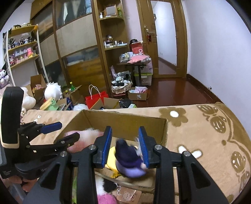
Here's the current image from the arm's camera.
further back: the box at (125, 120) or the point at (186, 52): the point at (186, 52)
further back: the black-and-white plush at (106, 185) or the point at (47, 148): the black-and-white plush at (106, 185)
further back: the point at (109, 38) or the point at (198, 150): the point at (109, 38)
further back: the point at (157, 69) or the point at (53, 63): the point at (157, 69)
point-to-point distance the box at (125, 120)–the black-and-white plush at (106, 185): 16.2 cm
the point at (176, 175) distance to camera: 16.2 cm
